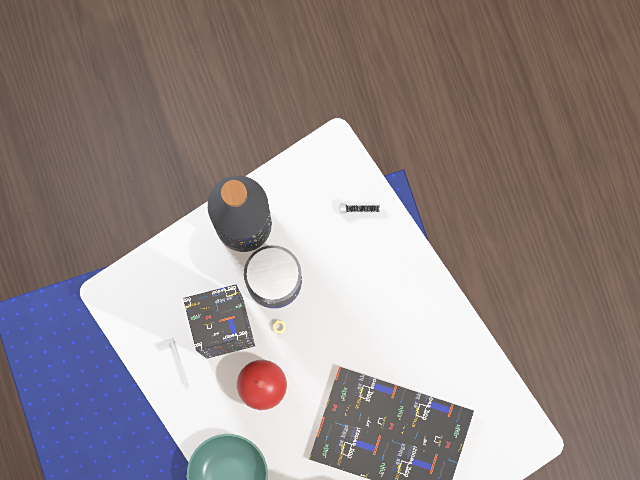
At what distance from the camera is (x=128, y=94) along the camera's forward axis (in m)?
3.223

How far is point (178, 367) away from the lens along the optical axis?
2306mm

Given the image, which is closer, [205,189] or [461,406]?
[461,406]

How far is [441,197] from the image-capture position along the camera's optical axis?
10.513ft

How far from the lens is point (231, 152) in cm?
321.2

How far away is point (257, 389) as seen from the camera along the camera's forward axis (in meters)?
2.248

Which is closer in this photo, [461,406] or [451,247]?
[461,406]

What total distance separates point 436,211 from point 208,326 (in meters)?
1.166

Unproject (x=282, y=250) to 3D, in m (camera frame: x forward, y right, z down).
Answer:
(2.219, -0.048, 0.013)

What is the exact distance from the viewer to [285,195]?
233.9 centimetres

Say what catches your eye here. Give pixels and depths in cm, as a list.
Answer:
- hex key [176, 357]: 230.7 cm
- bolt [357, 208]: 232.3 cm

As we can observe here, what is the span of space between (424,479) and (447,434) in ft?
0.218

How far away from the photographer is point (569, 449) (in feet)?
10.345

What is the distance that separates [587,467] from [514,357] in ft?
0.781

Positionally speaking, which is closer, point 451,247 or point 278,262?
point 278,262

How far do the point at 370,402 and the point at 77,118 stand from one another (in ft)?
3.758

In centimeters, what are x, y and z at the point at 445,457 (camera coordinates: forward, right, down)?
(228.7, 16.5, 28.7)

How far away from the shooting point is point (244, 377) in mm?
2257
